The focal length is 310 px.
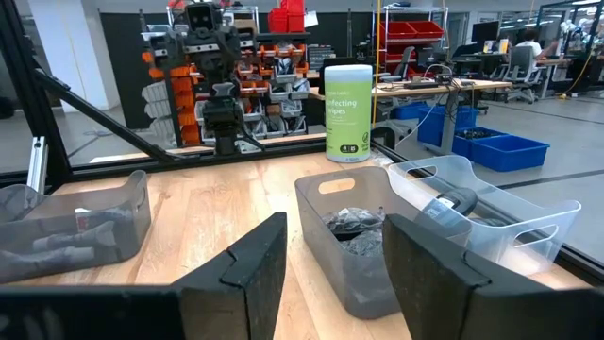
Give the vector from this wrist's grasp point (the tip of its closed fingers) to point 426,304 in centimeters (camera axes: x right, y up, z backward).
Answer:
(2.0, -1.4, 3.5)

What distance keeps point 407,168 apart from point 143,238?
0.402 m

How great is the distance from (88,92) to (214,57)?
441.1 cm

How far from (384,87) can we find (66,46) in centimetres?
394.1

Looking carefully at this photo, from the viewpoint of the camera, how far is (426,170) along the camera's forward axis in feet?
1.572

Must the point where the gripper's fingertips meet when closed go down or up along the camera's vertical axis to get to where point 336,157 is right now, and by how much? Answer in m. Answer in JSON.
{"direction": "up", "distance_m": 0.053}

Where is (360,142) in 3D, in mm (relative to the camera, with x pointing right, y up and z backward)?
(132, 68, -691)

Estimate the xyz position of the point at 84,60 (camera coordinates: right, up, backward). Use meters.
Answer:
(-2.799, 1.427, -3.865)

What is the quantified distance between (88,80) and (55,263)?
4.542 m

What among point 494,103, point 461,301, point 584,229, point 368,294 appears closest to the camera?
point 461,301

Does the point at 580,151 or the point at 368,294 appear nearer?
the point at 368,294

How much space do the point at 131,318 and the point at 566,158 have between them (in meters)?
3.796

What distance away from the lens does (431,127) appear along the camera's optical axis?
326.1 centimetres

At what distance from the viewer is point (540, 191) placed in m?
2.298

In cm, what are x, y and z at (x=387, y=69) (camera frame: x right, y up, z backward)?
(101.2, 122.7, -362.7)

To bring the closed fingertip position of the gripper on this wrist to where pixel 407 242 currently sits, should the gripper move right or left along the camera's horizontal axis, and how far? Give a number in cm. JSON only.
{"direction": "right", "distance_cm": 1.8}

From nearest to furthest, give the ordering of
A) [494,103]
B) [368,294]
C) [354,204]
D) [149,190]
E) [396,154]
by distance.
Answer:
[368,294], [354,204], [149,190], [396,154], [494,103]

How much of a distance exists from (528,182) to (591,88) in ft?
14.484

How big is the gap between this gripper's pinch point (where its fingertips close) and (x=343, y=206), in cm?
34.8

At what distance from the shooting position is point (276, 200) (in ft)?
1.786

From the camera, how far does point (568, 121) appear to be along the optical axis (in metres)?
3.980

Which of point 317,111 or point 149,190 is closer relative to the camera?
point 149,190

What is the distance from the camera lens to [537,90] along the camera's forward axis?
16.883 feet

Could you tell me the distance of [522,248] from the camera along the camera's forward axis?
1.038 ft

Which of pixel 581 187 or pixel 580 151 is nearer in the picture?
pixel 581 187

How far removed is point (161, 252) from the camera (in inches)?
16.22

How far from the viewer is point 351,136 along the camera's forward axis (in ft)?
2.239
